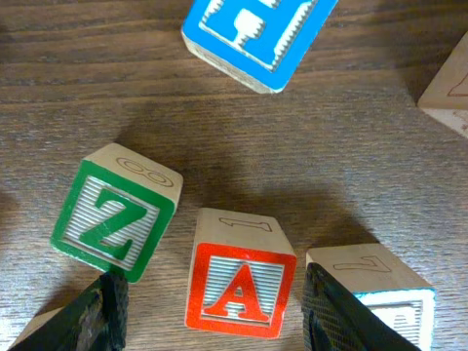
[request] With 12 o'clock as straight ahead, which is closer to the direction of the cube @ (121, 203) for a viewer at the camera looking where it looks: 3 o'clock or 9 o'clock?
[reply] 9 o'clock
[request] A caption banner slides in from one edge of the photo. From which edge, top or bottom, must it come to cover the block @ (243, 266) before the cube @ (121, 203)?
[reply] bottom
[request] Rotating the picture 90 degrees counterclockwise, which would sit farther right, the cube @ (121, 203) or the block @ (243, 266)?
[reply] the block
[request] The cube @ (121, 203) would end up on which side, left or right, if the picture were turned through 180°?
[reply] right
